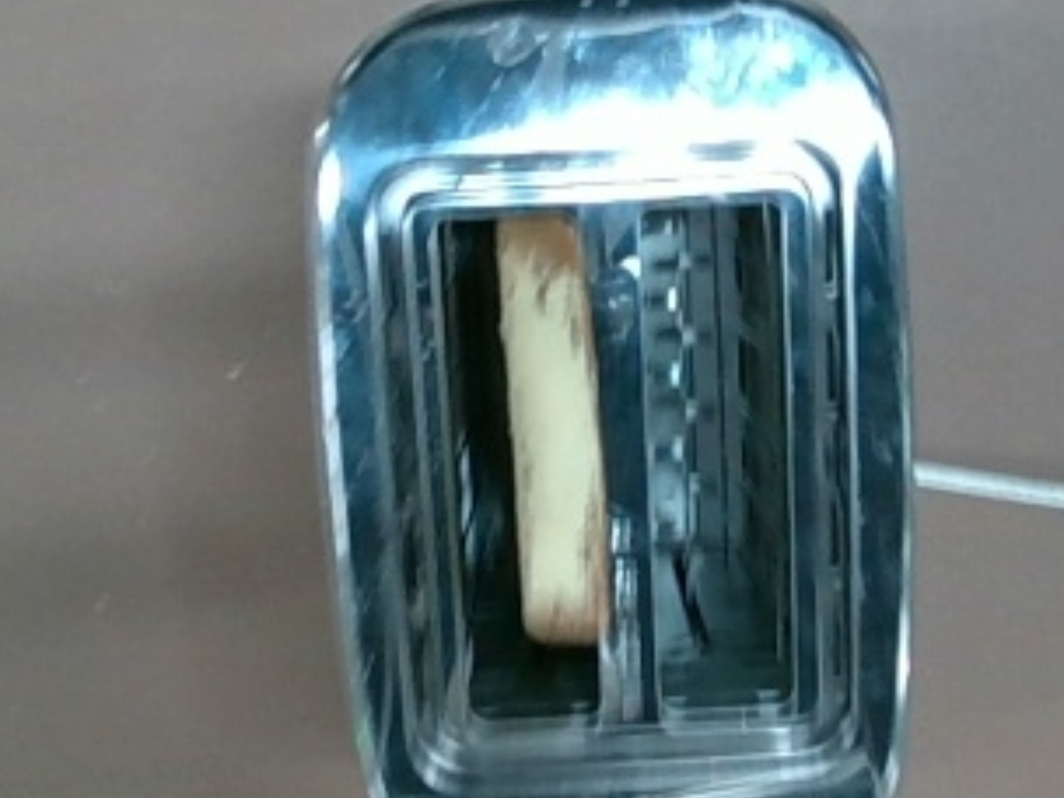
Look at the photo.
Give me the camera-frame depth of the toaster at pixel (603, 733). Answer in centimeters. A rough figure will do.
37 cm
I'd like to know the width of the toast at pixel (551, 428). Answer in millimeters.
24 mm
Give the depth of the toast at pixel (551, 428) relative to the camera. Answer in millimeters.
349 mm
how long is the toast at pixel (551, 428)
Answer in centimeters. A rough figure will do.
11 cm
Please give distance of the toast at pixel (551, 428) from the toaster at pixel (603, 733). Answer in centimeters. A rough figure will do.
9 cm
